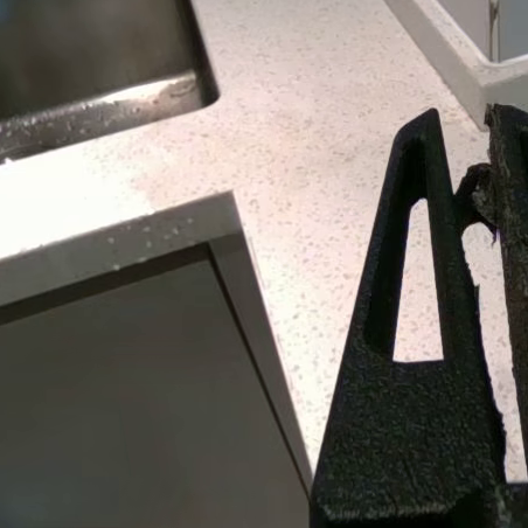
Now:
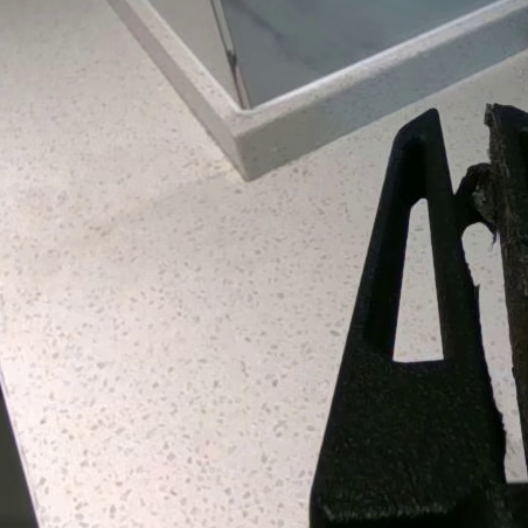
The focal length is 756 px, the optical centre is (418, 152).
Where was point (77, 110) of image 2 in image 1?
[320, 45]
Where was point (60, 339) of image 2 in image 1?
[309, 247]
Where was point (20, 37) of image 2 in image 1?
out of view
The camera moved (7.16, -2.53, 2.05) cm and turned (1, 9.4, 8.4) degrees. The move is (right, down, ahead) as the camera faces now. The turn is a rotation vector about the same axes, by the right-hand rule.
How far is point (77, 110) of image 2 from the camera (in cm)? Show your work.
Same point in image 1: (320, 45)
Lens distortion: small
Without the rotation = (320, 45) rotated by (-1, -9.4, -8.4) degrees = (176, 80)
Disparity in x = 176 - 77 = 99 px
Pixels from centre = 176 - 418 = -242 px
Depth = (focal length * move right - pixels from centre * move ahead) / disparity = (756 * 7.16 - (-242) * 2.05) / 99 = (5412.96 - (-496.1)) / 99 = 5909.06 / 99 = 59.7 cm
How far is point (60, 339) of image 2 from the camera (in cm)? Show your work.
Same point in image 1: (309, 247)
Lens distortion: small
Without the rotation = (309, 247) rotated by (-1, -9.4, -8.4) degrees = (195, 289)
Disparity in x = 195 - 60 = 135 px
Pixels from centre = 195 - 418 = -223 px
Depth = (focal length * move right - pixels from centre * move ahead) / disparity = (756 * 7.16 - (-223) * 2.05) / 135 = (5412.96 - (-457.15)) / 135 = 5870.11 / 135 = 43.5 cm
